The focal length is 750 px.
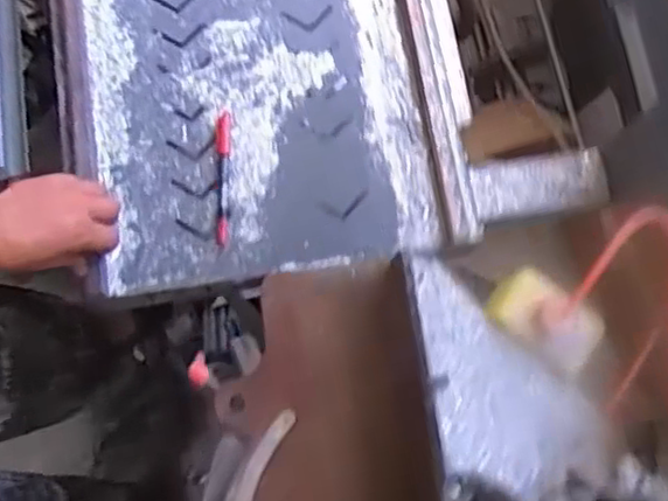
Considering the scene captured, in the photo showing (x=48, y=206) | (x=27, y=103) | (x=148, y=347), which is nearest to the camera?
(x=48, y=206)

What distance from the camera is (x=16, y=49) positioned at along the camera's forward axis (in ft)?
2.92

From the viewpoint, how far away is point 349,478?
68.3 centimetres

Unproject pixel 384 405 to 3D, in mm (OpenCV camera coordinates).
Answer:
(45, 137, 674)

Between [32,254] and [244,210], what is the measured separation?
211mm

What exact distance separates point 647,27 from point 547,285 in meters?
0.28

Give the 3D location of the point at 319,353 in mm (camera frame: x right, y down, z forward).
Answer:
(-14, 97, 716)

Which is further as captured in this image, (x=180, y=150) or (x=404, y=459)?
(x=180, y=150)

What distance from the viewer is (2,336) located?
0.88 metres

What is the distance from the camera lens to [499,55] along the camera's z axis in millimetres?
1513

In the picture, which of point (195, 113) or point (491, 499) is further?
point (195, 113)

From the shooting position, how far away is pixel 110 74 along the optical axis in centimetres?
79.4

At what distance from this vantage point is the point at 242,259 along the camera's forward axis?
755 mm

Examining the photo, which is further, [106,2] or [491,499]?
[106,2]

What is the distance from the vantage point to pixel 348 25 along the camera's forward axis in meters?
0.81

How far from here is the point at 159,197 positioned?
766mm

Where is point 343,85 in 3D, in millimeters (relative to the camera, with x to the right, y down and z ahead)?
(11, -175, 796)

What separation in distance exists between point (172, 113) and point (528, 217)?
39.4 cm

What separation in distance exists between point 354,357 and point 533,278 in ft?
0.64

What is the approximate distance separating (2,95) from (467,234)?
58.3 cm

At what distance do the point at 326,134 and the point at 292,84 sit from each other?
67 millimetres

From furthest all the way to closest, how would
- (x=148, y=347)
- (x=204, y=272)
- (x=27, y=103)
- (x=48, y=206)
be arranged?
(x=148, y=347)
(x=27, y=103)
(x=204, y=272)
(x=48, y=206)

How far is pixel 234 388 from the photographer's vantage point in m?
0.74
